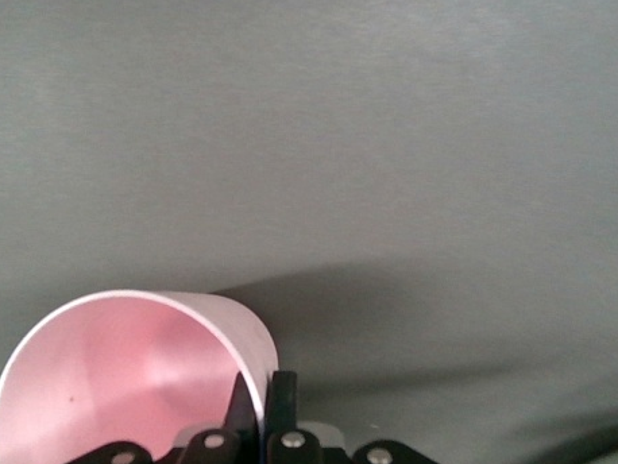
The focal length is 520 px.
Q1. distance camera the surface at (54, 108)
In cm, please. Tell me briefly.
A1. Roughly 20.1 cm.

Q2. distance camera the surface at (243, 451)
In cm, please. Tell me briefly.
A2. Roughly 12.4 cm.

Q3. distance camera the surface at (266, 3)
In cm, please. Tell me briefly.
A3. Roughly 19.5 cm.

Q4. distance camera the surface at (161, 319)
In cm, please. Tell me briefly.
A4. Roughly 20.2 cm.

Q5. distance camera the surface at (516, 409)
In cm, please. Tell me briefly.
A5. Roughly 21.3 cm.

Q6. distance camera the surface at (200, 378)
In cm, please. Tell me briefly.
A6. Roughly 21.1 cm.

